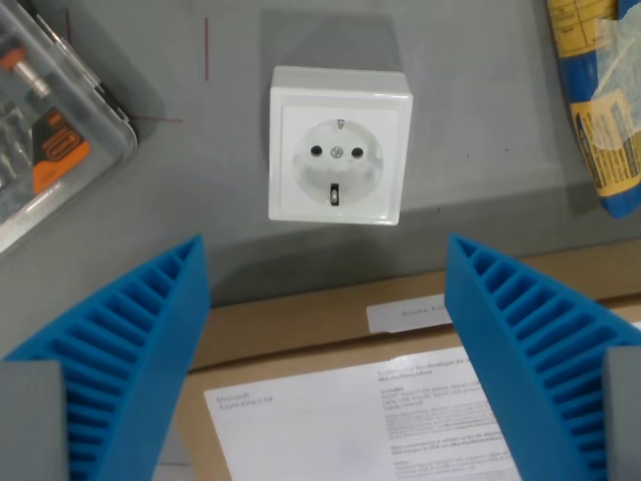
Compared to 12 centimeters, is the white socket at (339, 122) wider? No.
